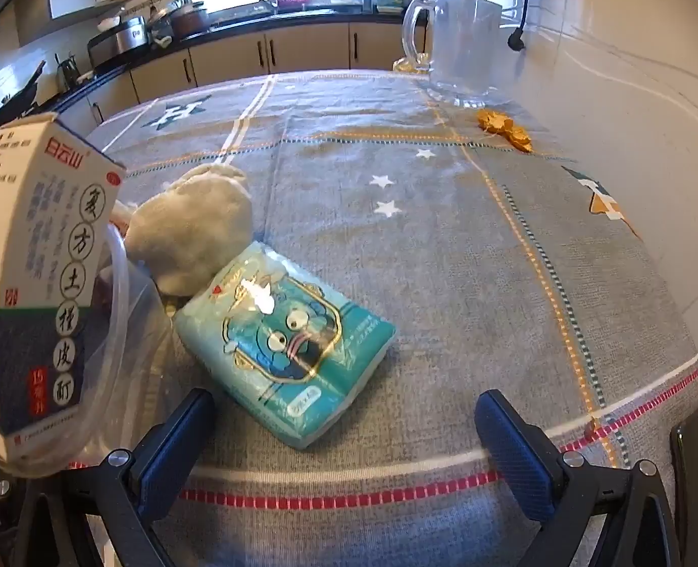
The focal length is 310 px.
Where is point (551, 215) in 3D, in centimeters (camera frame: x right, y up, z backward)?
(14.5, 5.1, -18.5)

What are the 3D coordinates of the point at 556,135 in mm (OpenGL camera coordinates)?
(261, 192, -293)

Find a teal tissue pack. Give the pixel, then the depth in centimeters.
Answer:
(286,337), 10.6 centimeters

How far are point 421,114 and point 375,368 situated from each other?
0.278m

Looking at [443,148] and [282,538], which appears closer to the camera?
[282,538]

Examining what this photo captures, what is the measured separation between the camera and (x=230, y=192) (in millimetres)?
129

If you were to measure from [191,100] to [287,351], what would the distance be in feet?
1.457

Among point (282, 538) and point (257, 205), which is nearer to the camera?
point (282, 538)

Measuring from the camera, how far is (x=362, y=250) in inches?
6.26

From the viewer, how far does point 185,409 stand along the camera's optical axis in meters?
0.086

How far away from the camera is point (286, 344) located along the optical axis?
0.105 meters

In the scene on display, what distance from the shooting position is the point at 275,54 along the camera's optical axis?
1.081 m

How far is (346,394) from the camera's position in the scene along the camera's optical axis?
3.84 inches

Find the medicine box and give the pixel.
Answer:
[29,276]

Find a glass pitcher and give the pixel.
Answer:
(463, 49)

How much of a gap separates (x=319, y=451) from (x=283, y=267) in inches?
2.85

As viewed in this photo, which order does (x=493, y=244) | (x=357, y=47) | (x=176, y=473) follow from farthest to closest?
(x=357, y=47) → (x=493, y=244) → (x=176, y=473)

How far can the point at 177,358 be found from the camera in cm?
12.0

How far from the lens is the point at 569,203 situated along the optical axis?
197 mm

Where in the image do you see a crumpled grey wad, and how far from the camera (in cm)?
(195, 226), 11.9 cm

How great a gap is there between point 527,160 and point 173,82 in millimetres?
1597
